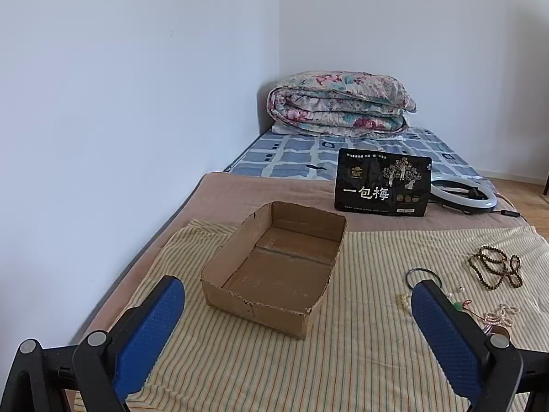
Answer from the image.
Input: Tell which is farther away: the striped cloth at [234, 389] or the cardboard box at [269, 274]. Use a full sentence.
Output: Measured from the camera, the farther of the striped cloth at [234, 389] and the cardboard box at [269, 274] is the cardboard box.
Input: Using depth, how far is the black pouch at [386, 183] from the cardboard box at [269, 274]? Use a full sentence.
Output: The estimated distance from the cardboard box at [269, 274] to the black pouch at [386, 183] is 35.8 cm.
Input: What's the actual width across the black pouch at [386, 183]? Use a full sentence.
Output: From the image, the width of the black pouch at [386, 183] is estimated at 14.8 cm.
Input: Give your best guess for how wide the cardboard box at [269, 274] is. Use a full sentence.
Output: The cardboard box at [269, 274] is roughly 18.4 cm across.
